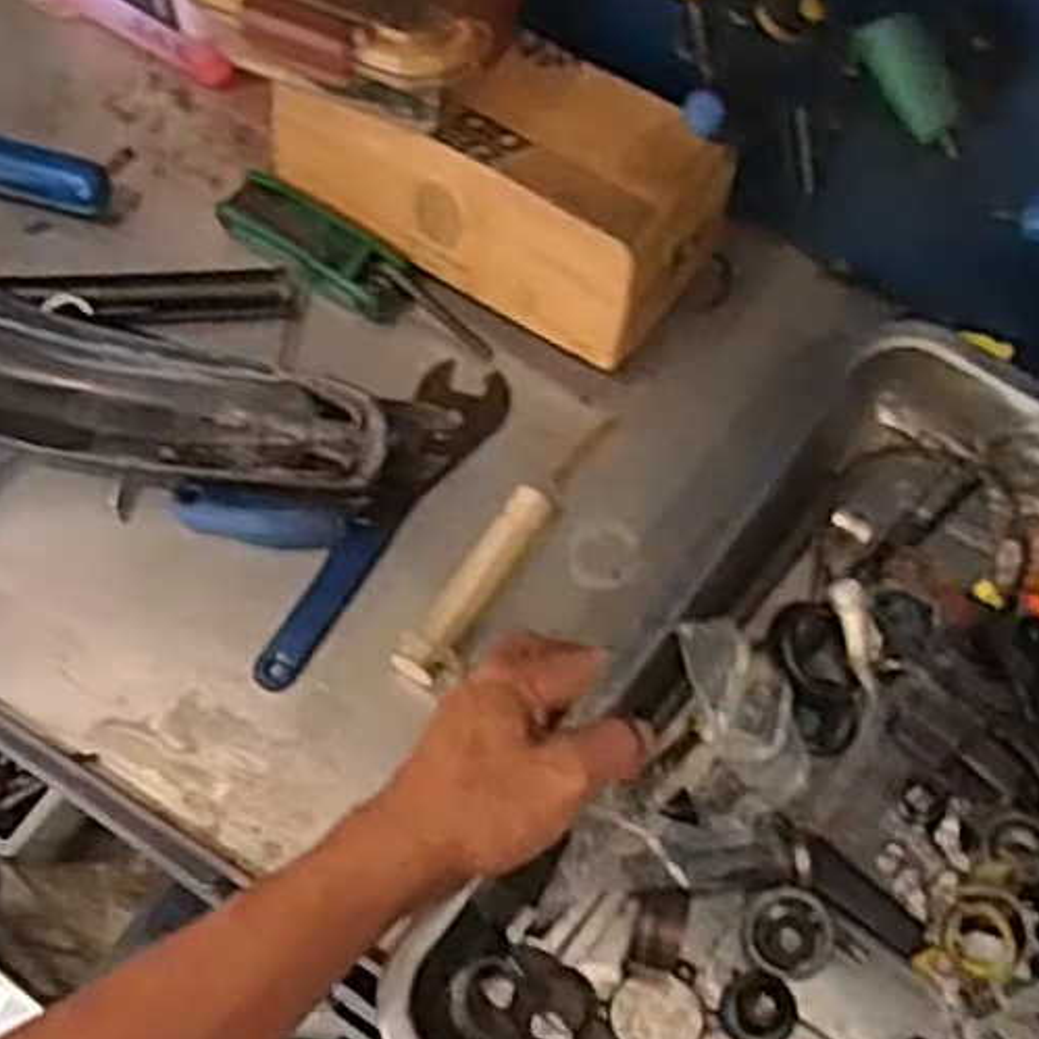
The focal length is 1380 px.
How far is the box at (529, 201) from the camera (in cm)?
68.8
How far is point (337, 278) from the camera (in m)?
0.697
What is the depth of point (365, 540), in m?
0.667
